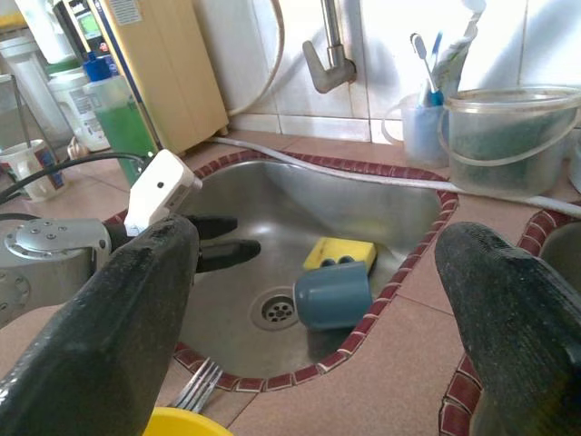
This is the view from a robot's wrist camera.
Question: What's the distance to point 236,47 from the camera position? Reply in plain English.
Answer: The camera is separated from point 236,47 by 651 millimeters.

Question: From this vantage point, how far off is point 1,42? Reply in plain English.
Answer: The z-distance from the camera to point 1,42 is 830 millimeters.

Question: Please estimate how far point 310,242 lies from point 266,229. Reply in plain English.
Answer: Measured in 3D, the distance from point 310,242 to point 266,229 is 94 millimeters.

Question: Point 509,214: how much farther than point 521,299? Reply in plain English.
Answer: The range offset of point 509,214 beyond point 521,299 is 281 millimeters.

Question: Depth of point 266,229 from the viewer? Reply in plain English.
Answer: As far as I can tell, point 266,229 is 673 millimeters from the camera.

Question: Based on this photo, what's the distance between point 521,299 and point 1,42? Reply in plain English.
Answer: Straight-line distance, point 521,299 to point 1,42: 1108 millimeters.

